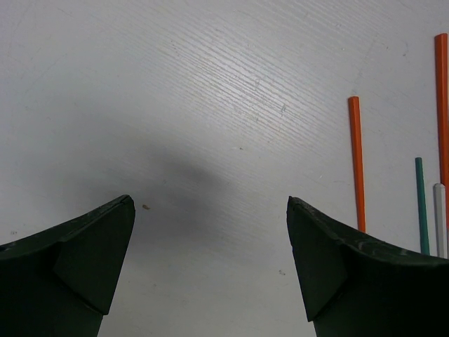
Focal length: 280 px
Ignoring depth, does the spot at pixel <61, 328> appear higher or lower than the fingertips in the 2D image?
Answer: lower
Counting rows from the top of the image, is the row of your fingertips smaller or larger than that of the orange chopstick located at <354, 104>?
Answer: larger
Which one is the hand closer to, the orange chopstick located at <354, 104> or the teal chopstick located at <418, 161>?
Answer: orange chopstick
